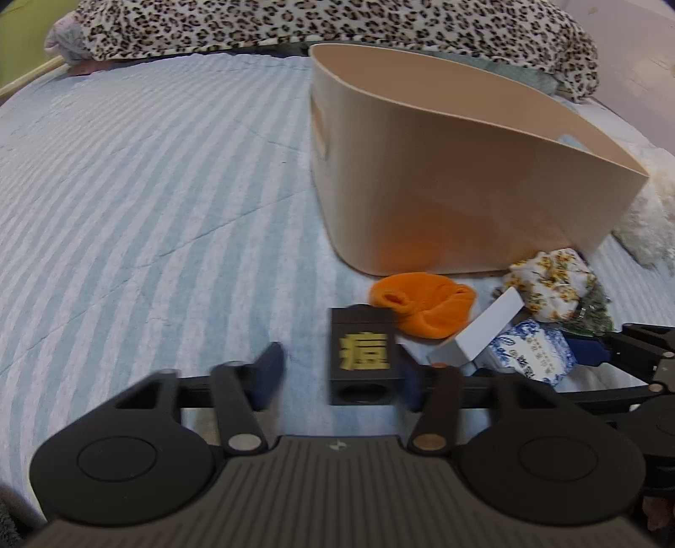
Input: Check whether the distance from the camera to pixel 422,132 is below 200 millimeters.
Output: Yes.
Input: Is it pixel 403,136 or pixel 483,294 that's farther from the camera?
Output: Pixel 483,294 is the farther one.
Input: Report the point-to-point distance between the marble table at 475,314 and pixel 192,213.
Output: The camera can't see the marble table from here.
